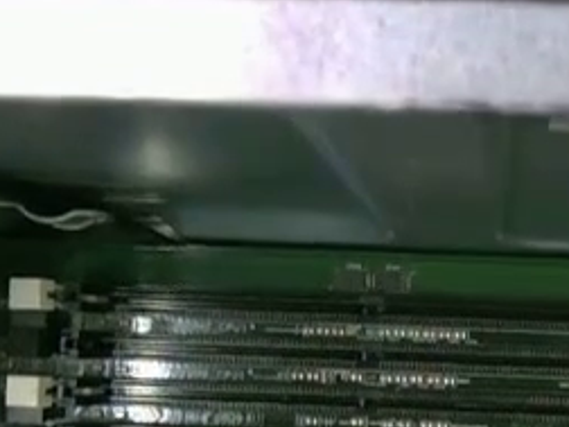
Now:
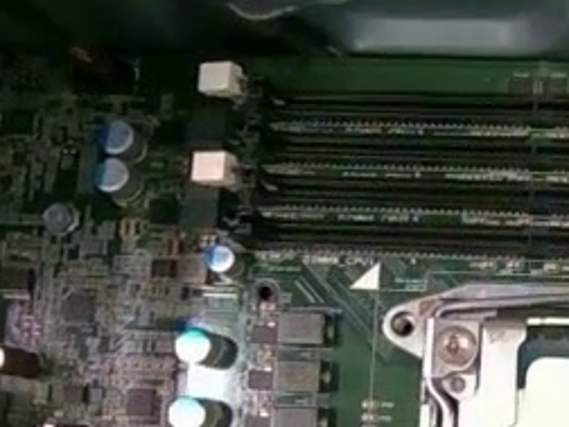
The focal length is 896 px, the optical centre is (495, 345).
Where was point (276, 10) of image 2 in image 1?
[87, 221]
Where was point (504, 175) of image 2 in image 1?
[336, 374]
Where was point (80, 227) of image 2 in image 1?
out of view
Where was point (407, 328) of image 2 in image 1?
out of view
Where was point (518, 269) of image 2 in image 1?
out of view
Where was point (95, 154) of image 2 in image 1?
out of view
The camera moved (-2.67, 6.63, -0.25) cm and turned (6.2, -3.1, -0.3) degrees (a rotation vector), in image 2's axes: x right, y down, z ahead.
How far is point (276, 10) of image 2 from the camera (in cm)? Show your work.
Same point in image 1: (87, 221)
Lens distortion: small
Corrected for the turn = (87, 221) rotated by (-6.2, 3.1, 0.3) degrees = (148, 318)
Parallax in y = 318 − 10 = 308 px
Pixels from centre = 318 − 345 = -27 px
Depth = (focal length × move down − pixels from centre × move ahead) / parallax = (896 × 6.63 − (-27) × (-0.25)) / 308 = (5940.48 − 6.75) / 308 = 5933.73 / 308 = 19.3 cm
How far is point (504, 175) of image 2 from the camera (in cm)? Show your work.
Same point in image 1: (336, 374)
Lens distortion: small
Corrected for the turn = (336, 374) rotated by (-6.2, 3.1, 0.3) degrees = (384, 470)
Parallax in y = 470 − 175 = 295 px
Pixels from centre = 470 − 345 = 125 px
Depth = (focal length × move down − pixels from centre × move ahead) / parallax = (896 × 6.63 − 125 × (-0.25)) / 295 = (5940.48 − (-31.25)) / 295 = 5971.73 / 295 = 20.2 cm
